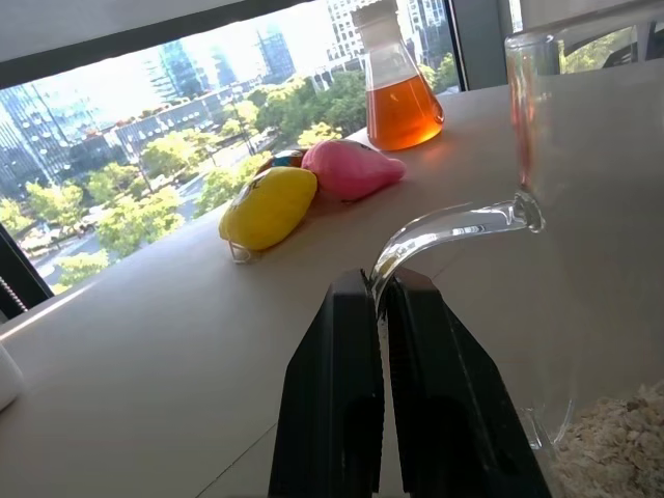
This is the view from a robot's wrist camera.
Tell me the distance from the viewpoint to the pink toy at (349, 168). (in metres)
~0.385 metres
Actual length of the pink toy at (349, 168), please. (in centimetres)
~8.3 centimetres
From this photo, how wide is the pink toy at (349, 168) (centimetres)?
~5.4 centimetres
